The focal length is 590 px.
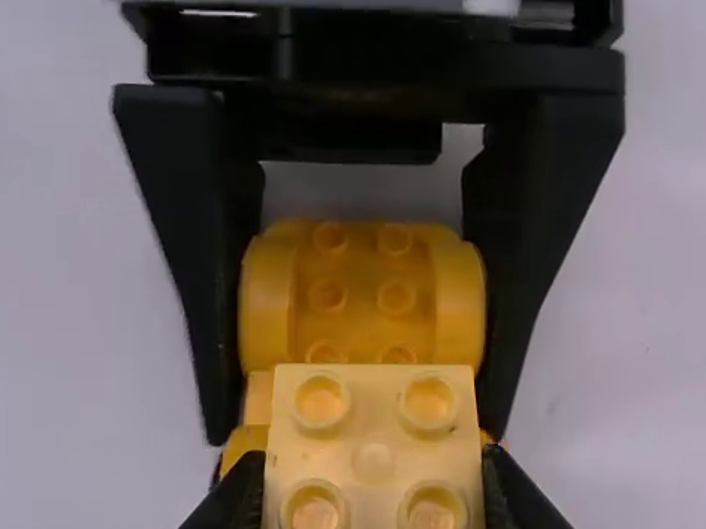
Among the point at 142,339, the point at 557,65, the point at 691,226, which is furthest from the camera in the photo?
the point at 691,226

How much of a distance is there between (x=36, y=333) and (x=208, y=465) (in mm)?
61

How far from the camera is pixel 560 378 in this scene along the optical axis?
15.7cm

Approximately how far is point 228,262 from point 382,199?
7.5cm

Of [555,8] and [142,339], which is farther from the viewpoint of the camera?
[142,339]

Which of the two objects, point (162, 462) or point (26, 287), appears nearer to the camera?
point (162, 462)

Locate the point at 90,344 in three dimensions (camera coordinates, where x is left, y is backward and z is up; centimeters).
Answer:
(7.1, -15.9, -2.2)

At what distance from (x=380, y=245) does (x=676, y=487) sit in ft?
0.32

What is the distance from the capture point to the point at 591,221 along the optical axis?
0.603 ft

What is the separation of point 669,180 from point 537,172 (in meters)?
0.11

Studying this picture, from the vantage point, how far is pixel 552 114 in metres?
0.11

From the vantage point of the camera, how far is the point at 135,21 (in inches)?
4.54

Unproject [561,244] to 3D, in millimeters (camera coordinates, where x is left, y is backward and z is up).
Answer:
(-43, -119, 4)

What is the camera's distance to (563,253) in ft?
0.39

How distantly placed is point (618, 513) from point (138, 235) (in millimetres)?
151

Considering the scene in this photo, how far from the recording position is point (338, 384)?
9.0 centimetres

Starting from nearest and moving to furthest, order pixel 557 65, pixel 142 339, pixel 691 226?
pixel 557 65
pixel 142 339
pixel 691 226

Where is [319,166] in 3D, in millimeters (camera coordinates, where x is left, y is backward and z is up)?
(11, -192, 32)

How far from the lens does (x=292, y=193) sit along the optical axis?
0.612 ft

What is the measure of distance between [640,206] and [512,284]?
9.1cm

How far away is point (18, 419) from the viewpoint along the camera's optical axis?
149 millimetres

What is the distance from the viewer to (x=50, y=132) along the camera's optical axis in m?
0.20
